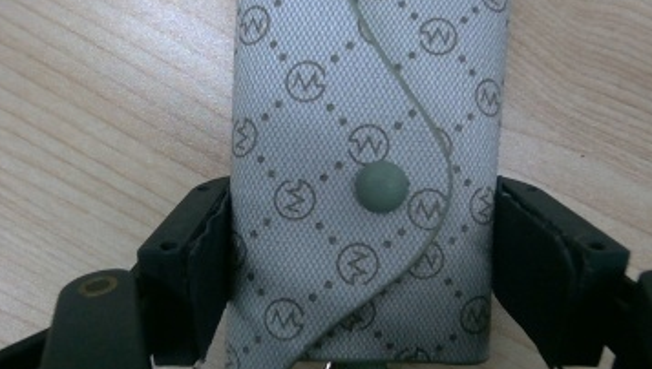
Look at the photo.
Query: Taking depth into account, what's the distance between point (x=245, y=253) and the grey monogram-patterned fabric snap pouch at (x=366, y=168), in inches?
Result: roughly 1.1in
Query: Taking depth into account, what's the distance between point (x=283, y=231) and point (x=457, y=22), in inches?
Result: roughly 2.0in
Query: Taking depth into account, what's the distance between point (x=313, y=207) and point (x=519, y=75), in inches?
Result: roughly 2.8in
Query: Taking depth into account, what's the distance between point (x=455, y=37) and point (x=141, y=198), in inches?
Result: roughly 3.4in
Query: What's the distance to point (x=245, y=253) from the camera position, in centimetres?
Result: 7.8cm from the camera.
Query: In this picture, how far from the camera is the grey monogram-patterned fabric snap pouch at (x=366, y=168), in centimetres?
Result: Its depth is about 7.3cm.
